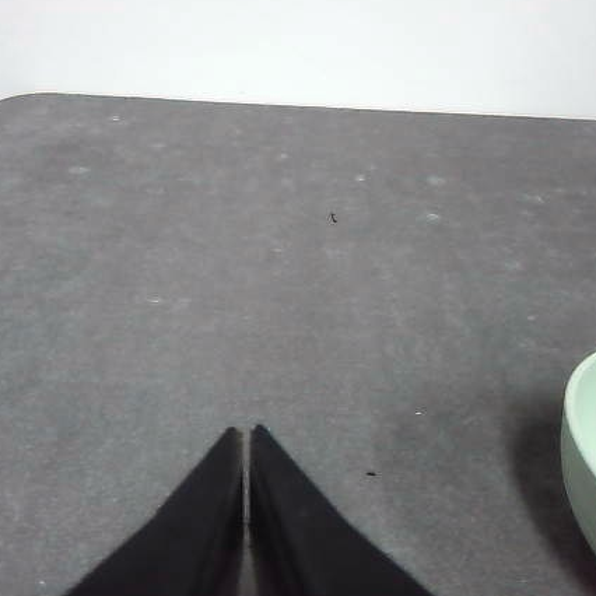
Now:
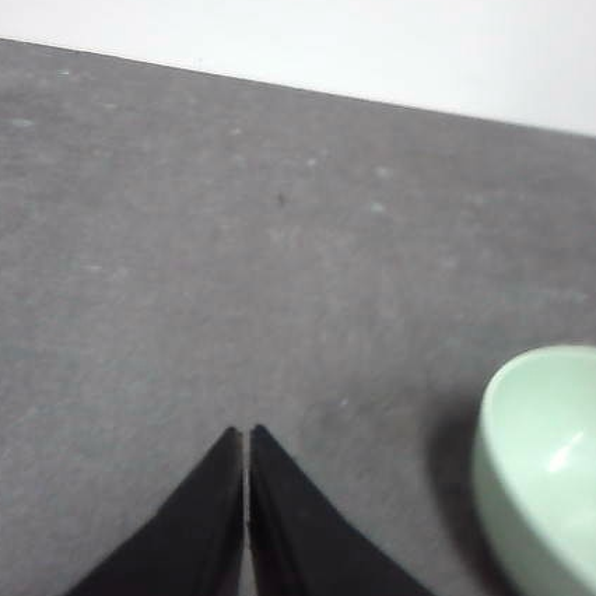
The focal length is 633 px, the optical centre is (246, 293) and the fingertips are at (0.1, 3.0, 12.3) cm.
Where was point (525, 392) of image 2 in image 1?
out of view
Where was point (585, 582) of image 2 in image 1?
out of view
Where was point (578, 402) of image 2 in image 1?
out of view
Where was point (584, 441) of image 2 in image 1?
out of view
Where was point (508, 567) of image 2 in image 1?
out of view
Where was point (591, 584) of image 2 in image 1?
out of view
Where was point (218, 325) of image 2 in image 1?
[282, 345]
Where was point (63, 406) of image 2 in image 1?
[138, 435]
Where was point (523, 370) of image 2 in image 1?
out of view
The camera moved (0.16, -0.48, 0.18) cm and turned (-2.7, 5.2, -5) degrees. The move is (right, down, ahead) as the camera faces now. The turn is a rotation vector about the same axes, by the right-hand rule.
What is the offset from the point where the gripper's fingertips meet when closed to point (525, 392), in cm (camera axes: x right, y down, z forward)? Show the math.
In image 1: out of view, so can't triangulate
Depth ≈ 26.9 cm
Right of the camera ≈ 11.7 cm
Down from the camera ≈ 4.2 cm
From the fingertips = (right, down, depth) − fingertips = (11.7, 4.2, 26.9) − (0.1, 3.0, 12.3) = (11.6, 1.2, 14.6) cm
If I closed now, would that point be between the fingertips? no
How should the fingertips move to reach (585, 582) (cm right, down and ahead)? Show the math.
In image 1: out of view, so can't triangulate
Depth ≈ 18.9 cm
Right of the camera = (x − centre x) × depth ÷ focal length = (585 − 246) × 18.9 ÷ 633 = 10.1 cm
Down from the camera = (y − centre y) × depth ÷ focal length = (582 − 293) × 18.9 ÷ 633 = 8.6 cm
From the fingertips = (right, down, depth) − fingertips = (10.1, 8.6, 18.9) − (0.1, 3.0, 12.3) = (10.0, 5.6, 6.6) cm
If I closed now, would that point be between the fingertips? no
